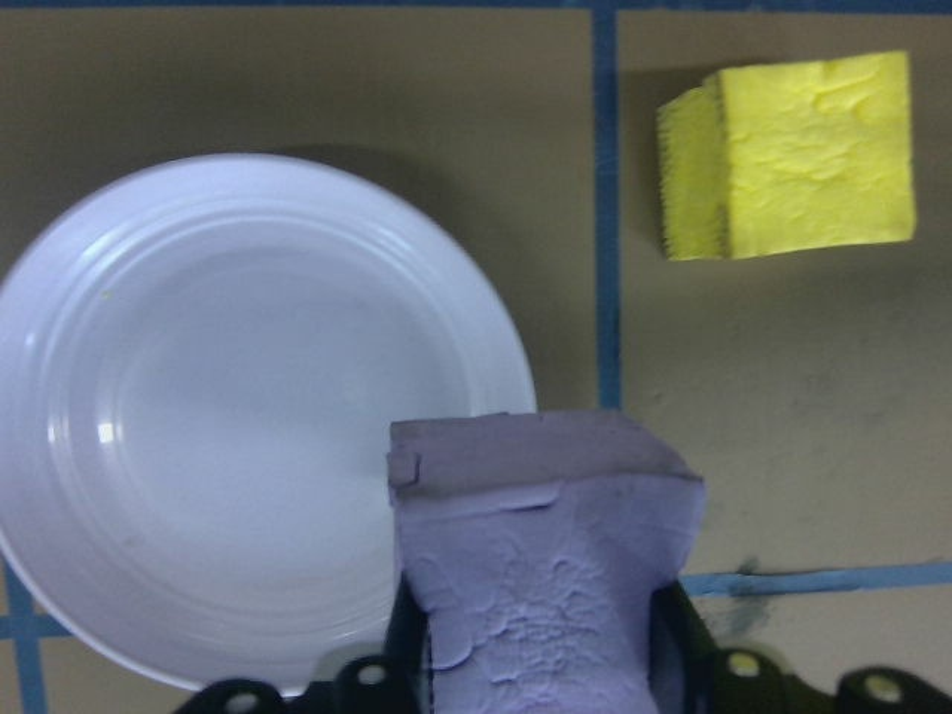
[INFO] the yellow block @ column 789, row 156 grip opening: 5.7 centimetres
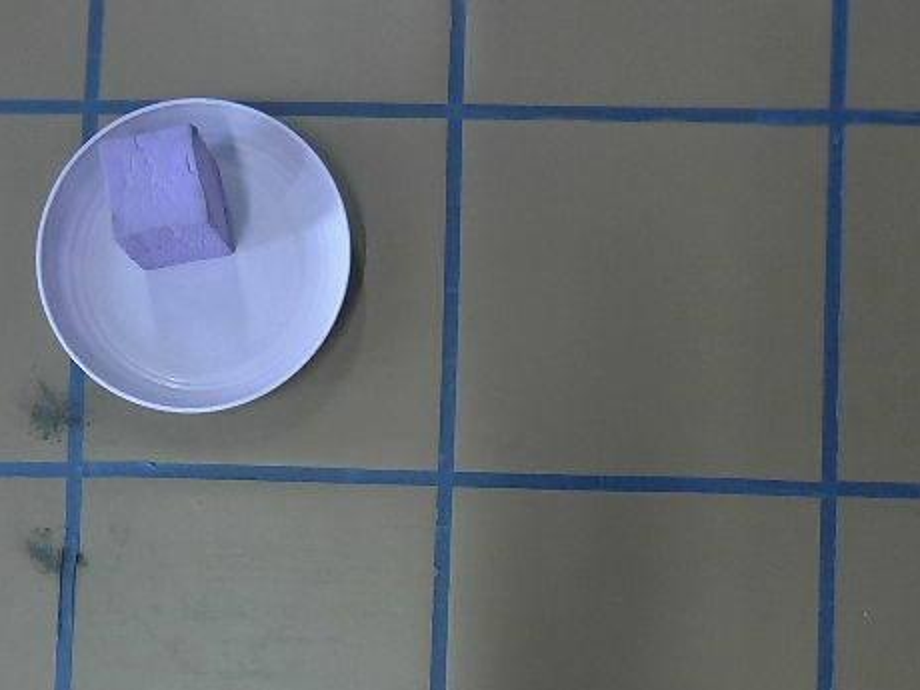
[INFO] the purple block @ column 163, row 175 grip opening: 6.7 centimetres
